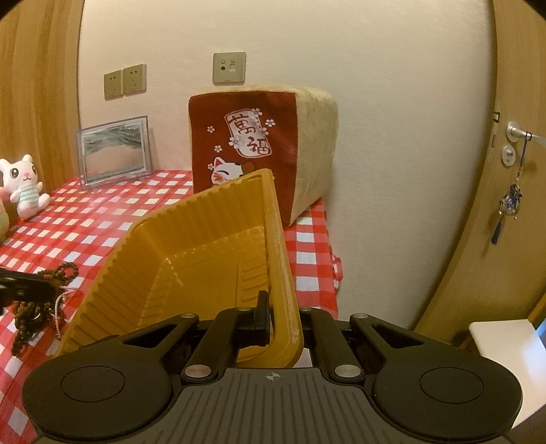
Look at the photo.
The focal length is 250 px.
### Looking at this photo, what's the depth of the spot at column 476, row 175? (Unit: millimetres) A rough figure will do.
561 millimetres.

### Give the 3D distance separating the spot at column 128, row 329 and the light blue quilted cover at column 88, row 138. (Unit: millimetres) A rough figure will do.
Not in frame.

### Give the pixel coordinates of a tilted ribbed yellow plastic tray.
column 191, row 246

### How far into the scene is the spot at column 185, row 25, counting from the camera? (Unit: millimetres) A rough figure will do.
459 millimetres.

